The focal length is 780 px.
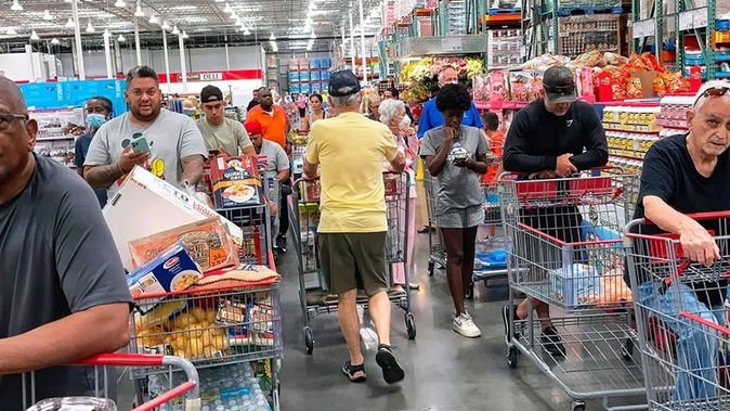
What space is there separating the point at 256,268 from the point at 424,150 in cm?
243

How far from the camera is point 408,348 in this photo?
5.24 meters

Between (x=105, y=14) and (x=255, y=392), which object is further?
(x=105, y=14)

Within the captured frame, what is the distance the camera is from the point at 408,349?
17.1 ft

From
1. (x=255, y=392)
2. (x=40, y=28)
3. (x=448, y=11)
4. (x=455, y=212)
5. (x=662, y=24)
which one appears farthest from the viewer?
(x=40, y=28)

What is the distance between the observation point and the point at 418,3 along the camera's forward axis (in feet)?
51.3

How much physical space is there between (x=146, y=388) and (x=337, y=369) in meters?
1.53

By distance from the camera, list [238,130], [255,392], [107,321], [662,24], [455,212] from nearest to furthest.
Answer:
[107,321] < [255,392] < [455,212] < [238,130] < [662,24]

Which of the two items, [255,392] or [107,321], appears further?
[255,392]

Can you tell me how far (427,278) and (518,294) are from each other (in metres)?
1.29

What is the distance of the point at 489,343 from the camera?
525 centimetres

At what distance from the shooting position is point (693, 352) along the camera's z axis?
8.44 ft

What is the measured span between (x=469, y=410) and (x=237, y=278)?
1.67m

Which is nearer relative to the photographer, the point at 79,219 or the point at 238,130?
the point at 79,219

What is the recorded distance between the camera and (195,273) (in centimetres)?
307

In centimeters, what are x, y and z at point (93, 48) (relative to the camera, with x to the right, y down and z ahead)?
(-1589, -920, 4641)

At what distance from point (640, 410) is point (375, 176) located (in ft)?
6.25

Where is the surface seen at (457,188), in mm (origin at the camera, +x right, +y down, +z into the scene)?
(633, -118, 5312)

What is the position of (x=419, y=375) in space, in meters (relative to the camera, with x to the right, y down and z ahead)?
(0.33, 1.03, 4.70)

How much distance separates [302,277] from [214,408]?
195 cm

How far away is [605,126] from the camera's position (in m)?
6.53

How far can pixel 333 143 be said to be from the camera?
4403mm

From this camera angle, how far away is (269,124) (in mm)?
9265
